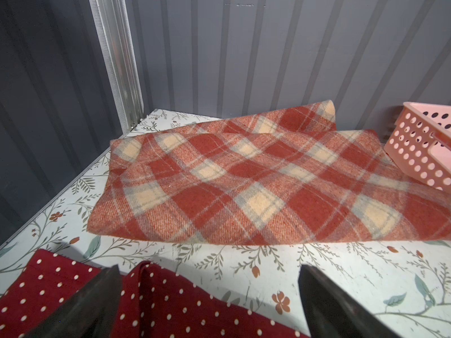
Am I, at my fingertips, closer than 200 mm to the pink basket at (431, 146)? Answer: Nope
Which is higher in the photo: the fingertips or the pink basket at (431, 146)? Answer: The pink basket at (431, 146)
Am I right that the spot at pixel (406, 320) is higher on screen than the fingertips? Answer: Nope
